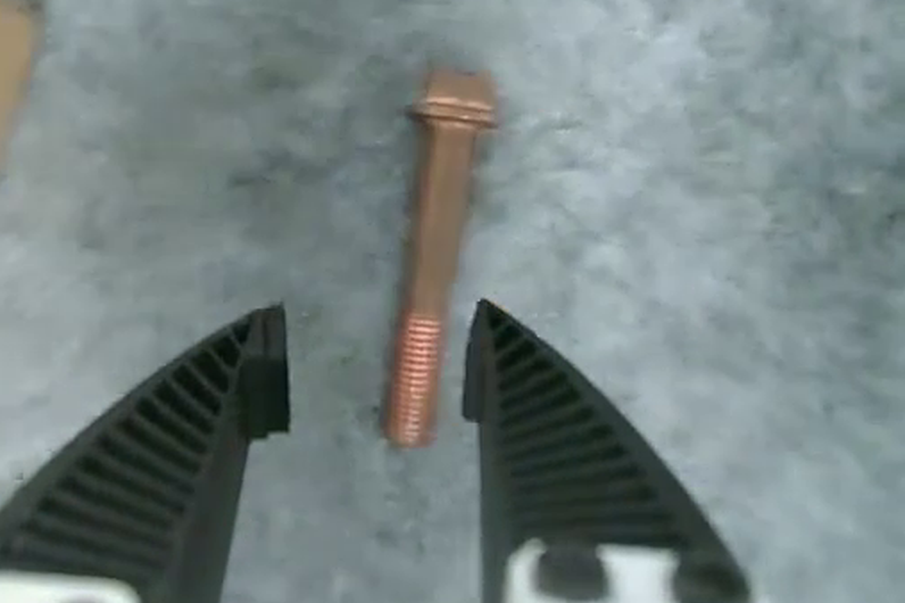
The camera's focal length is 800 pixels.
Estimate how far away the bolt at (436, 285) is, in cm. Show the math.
Physical span ≈ 7.5 cm
Opposite edges: (422, 445), (457, 70)
Apparent span = √((457 − 422)² + (445 − 70)²) = 377 px
Depth = focal length × physical span / apparent span = 800 × 7.5 / 377 = 15.9 cm
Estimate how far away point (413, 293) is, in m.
0.16
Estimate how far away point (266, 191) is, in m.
0.17
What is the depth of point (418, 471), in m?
0.17
